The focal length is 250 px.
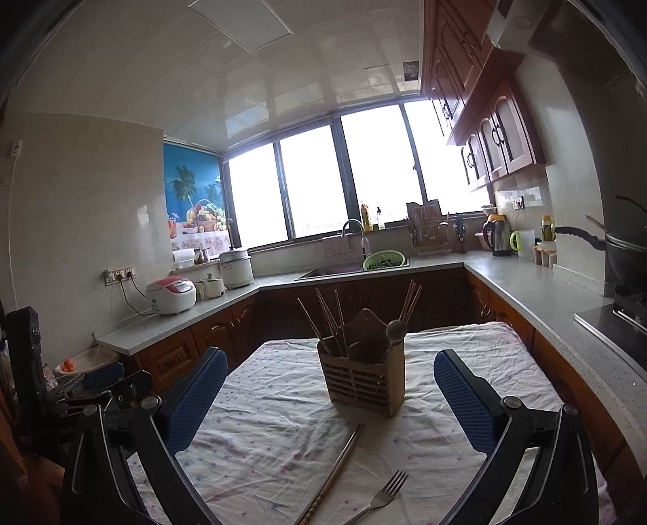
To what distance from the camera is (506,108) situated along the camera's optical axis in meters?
0.721

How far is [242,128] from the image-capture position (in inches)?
79.77

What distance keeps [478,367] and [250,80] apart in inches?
77.56

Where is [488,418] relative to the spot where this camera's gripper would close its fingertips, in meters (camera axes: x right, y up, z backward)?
(0.051, -0.010, 0.070)

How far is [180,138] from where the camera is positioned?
1.783 m

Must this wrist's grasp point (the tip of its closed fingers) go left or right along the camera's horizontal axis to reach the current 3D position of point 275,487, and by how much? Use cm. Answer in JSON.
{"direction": "left", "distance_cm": 7.9}

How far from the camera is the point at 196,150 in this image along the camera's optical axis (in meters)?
2.066

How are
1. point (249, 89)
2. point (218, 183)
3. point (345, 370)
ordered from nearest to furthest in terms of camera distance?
point (345, 370)
point (249, 89)
point (218, 183)

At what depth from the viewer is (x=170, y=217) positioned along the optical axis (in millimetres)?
1774

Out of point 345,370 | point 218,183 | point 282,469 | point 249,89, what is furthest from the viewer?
point 218,183

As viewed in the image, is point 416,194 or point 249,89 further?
point 416,194

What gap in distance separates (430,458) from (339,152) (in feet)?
7.803

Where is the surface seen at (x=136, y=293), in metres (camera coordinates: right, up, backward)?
(-1.281, -0.110, -1.300)

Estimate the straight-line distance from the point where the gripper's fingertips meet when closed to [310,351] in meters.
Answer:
0.618

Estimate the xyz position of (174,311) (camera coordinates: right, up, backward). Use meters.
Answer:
(-0.920, -0.201, -1.270)

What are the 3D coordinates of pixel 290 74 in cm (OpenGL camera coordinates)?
(-26.6, 142.9, -130.6)

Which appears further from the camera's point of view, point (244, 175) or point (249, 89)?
point (244, 175)

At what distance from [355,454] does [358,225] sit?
192.8 centimetres

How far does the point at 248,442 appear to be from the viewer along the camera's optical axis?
36.2cm

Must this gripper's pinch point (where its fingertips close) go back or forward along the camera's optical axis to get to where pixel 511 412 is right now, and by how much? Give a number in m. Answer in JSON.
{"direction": "back", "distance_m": 0.074}

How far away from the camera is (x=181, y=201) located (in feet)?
6.208

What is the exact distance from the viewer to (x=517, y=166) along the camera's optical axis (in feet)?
2.690

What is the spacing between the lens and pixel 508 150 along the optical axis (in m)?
0.858

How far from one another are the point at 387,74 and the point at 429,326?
75.43 inches

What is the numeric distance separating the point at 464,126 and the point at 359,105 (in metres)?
1.135

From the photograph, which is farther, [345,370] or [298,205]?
[298,205]

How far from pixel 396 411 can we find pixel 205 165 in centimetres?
270.6
